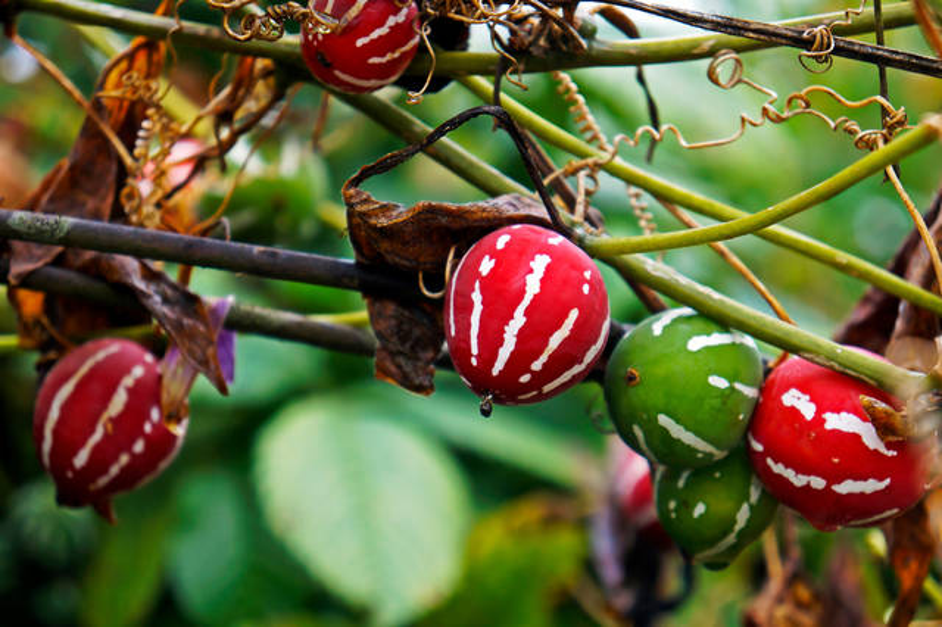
Are the camera and the green striped fruit at (683,387) separated by more than 10 cm? (Y/N) Y
please estimate depth for the dried brown leaf at (415,255)
Give it in cm. Leave out the unit. 17.2
How far off is the spot at (100,156) from whoever took this picture? Give it in cm. Leave out the unit. 20.0
I'd like the distance from the camera to the spot at (742,417). Give it in cm. Leave out the unit. 17.6
depth from camera for the spot at (399,262)
Give it in cm. Leave out the unit. 17.3
